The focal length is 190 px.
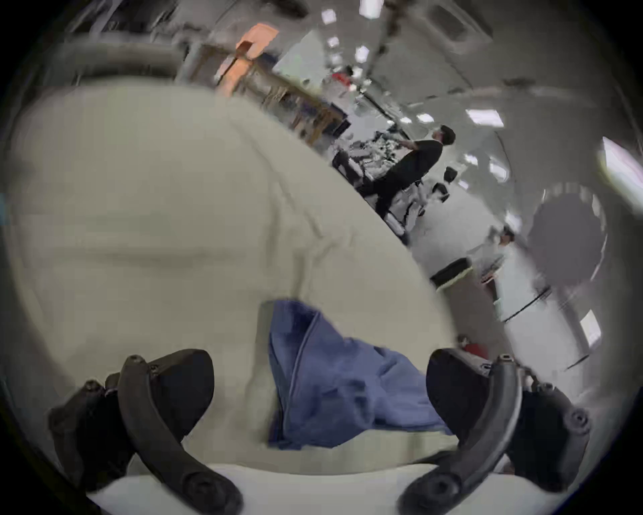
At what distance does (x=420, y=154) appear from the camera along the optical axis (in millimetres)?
1713

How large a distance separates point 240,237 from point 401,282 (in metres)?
0.57

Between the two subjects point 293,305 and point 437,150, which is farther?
point 437,150

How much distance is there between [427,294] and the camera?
954 millimetres

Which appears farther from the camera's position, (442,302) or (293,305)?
(442,302)

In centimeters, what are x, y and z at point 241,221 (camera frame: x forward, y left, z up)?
(21.9, 9.9, 4.5)

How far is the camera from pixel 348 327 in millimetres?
264

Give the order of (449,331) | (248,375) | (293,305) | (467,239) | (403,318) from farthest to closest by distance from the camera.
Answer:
(467,239), (449,331), (403,318), (293,305), (248,375)

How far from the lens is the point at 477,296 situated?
1.05 m

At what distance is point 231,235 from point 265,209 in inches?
3.44

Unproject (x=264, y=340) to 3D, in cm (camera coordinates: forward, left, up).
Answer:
(16.1, 5.3, -7.6)

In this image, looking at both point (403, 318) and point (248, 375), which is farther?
point (403, 318)

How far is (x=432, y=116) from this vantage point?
5.00 m

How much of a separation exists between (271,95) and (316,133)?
1.50 meters

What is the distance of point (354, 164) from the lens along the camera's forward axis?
11.144 ft

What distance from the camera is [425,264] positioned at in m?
2.97

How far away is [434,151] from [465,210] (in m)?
1.78

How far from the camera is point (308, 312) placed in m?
0.21

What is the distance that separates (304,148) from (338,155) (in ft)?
10.18

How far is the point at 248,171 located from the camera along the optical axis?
29.2 centimetres

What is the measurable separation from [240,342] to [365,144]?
4.07 m

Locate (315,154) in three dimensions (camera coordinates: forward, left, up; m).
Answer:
(0.743, 0.028, 0.445)

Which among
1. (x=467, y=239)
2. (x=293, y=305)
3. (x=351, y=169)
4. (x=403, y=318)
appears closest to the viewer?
(x=293, y=305)
